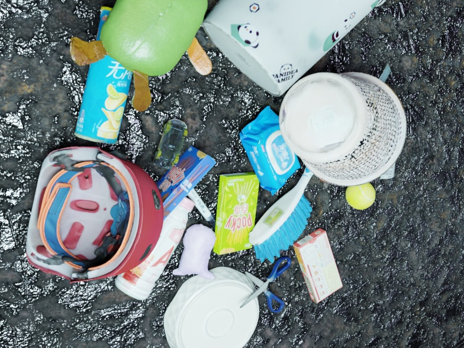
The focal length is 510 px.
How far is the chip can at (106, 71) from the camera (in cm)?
82.9
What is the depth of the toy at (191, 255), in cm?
98.4
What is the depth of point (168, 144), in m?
0.90
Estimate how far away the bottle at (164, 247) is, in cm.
93.4
